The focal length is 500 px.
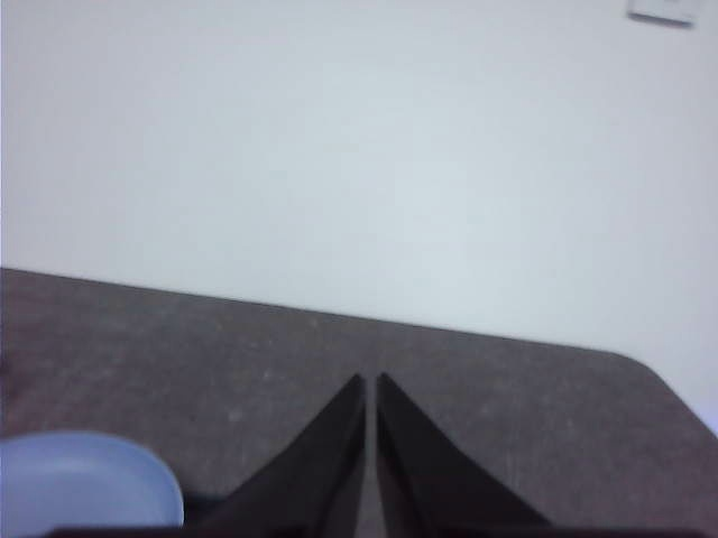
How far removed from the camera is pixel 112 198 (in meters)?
0.723

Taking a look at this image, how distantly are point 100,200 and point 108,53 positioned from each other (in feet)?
0.652

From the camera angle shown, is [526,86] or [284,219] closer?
[526,86]

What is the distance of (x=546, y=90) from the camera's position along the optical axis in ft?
2.145

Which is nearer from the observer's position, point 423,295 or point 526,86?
point 526,86

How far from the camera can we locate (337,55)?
25.64 inches

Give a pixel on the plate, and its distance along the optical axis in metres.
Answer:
(79, 482), 0.396 metres

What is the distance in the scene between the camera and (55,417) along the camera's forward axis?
47.2 centimetres

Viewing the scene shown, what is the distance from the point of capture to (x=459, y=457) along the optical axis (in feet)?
0.268

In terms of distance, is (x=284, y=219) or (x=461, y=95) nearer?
(x=461, y=95)

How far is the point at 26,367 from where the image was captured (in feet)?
1.756

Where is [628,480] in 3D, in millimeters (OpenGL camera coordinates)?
(259, -212, -505)

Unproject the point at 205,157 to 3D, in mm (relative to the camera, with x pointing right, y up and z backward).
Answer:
(-224, 152, -700)

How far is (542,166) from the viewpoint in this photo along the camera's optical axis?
0.685 meters

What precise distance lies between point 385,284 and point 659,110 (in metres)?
0.429

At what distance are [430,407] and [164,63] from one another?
1.801 feet

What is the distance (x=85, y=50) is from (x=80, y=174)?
164mm

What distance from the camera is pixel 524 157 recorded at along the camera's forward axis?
682mm
